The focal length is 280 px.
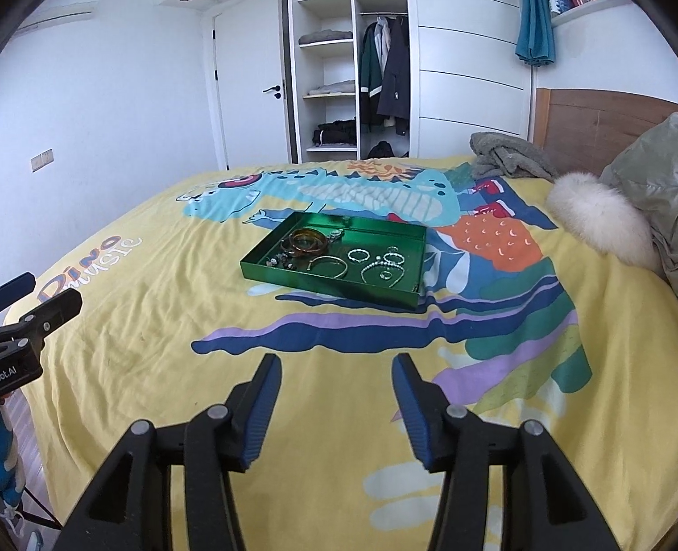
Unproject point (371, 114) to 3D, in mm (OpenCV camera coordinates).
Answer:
(201, -999, 1486)

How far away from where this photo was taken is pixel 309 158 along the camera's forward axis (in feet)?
5.74

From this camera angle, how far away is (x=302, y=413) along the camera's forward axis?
26.1 centimetres

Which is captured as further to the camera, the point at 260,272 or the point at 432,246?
the point at 432,246

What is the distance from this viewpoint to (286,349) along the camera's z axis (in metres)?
0.33

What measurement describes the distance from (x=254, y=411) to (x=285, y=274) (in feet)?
1.19

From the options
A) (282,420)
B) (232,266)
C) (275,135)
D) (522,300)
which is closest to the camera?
(282,420)

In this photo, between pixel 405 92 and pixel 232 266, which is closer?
pixel 232 266

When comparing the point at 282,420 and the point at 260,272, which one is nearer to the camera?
the point at 282,420

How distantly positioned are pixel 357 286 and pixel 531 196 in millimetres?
555

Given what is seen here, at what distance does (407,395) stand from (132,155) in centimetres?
229.6

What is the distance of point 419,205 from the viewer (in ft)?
2.26

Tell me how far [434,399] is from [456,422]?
0.01 metres

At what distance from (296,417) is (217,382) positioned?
11.5 centimetres

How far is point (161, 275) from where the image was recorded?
1.609ft

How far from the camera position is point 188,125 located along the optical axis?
6.289 ft

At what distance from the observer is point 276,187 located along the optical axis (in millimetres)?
879

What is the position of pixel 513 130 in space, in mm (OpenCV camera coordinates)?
(1016, -855, 1195)

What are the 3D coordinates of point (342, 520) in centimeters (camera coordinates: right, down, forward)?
(0.3, 21.1, 16.5)

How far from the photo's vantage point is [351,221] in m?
0.58

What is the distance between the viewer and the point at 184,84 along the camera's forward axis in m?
1.70

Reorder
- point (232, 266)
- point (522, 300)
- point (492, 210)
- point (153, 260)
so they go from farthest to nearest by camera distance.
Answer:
point (492, 210), point (153, 260), point (232, 266), point (522, 300)

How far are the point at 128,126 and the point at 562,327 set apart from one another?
242.4 cm
